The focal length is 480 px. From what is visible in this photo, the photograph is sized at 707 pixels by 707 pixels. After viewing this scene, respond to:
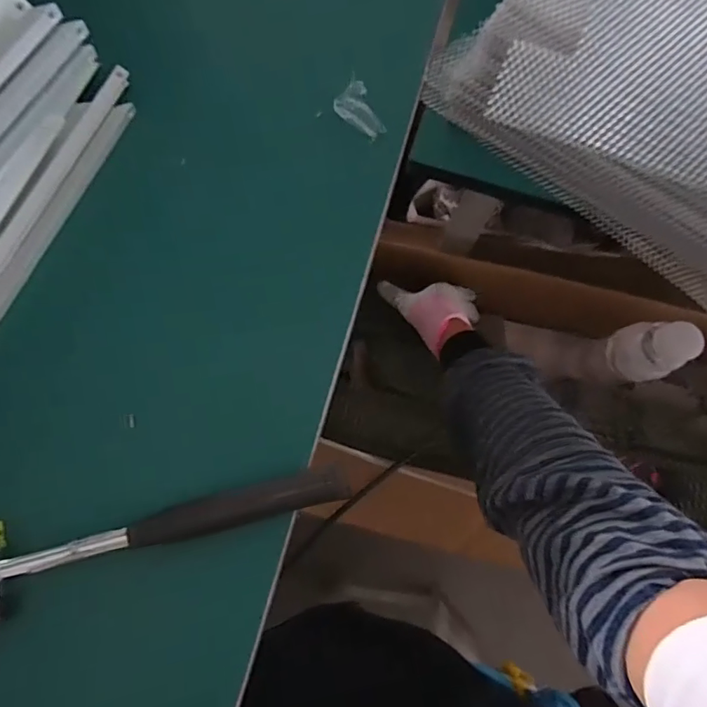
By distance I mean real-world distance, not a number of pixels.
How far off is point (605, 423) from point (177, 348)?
0.548m

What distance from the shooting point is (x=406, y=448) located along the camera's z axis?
2.102 feet

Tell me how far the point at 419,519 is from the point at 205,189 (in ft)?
1.492

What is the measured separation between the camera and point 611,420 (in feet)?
2.114

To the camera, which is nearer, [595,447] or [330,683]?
[595,447]

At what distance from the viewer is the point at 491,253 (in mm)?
781

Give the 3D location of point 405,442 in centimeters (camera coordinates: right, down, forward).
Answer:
(6.9, 11.8, 64.2)

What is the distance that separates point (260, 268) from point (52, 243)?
18.5 cm

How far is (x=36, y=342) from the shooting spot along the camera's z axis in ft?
1.203

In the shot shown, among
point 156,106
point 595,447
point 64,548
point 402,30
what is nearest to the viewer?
point 64,548

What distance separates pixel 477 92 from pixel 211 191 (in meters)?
0.255

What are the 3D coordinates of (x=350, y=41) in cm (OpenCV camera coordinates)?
(-0.3, -31.2, 48.3)

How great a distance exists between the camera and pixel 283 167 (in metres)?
0.496

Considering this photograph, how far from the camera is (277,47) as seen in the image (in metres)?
0.471

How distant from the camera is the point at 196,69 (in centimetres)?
44.3

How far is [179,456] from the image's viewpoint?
1.405ft

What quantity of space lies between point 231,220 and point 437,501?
412mm

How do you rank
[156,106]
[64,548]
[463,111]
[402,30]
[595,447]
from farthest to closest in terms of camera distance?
[402,30]
[156,106]
[463,111]
[595,447]
[64,548]

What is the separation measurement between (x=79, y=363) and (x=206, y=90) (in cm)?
27.5

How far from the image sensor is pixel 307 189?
1.664ft

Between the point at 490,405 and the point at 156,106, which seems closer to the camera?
the point at 490,405

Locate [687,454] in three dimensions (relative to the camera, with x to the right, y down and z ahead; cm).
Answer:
(42.0, 12.6, 60.7)
